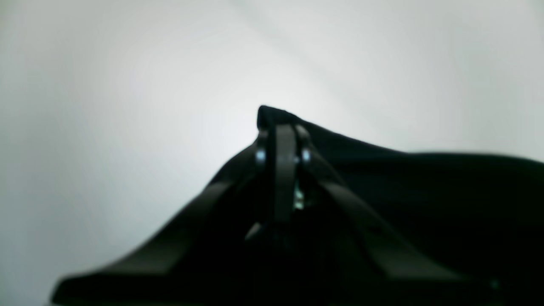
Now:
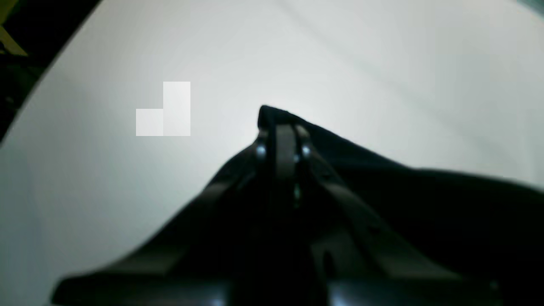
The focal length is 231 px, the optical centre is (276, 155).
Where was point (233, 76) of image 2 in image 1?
[167, 134]
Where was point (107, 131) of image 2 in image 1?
out of view
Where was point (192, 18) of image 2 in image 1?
[99, 27]
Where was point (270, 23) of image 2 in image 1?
[224, 33]
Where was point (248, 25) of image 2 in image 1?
[190, 37]
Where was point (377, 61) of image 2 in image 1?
[385, 97]
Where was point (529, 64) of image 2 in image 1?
out of view
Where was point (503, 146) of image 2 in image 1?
out of view
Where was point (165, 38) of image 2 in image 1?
[56, 67]
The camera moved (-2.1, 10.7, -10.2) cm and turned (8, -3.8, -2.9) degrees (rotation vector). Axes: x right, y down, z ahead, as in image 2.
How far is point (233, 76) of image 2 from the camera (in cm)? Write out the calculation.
In image 1: (167, 134)
Lens distortion: small
Without the rotation = (167, 134) rotated by (-8, 3.8, 2.9) degrees = (186, 162)
Parallax in y = 162 − 76 = 86 px
Pixels from centre = 162 − 155 = 7 px
Depth = (focal length × move down − pixels from centre × move ahead) / parallax = (231 × 10.7 − 7 × (-10.2)) / 86 = (2471.7 − (-71.4)) / 86 = 2543.1 / 86 = 29.6 cm
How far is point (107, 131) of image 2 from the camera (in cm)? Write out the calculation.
In image 1: out of view, so can't triangulate
Depth by eye ≈ 26.5 cm
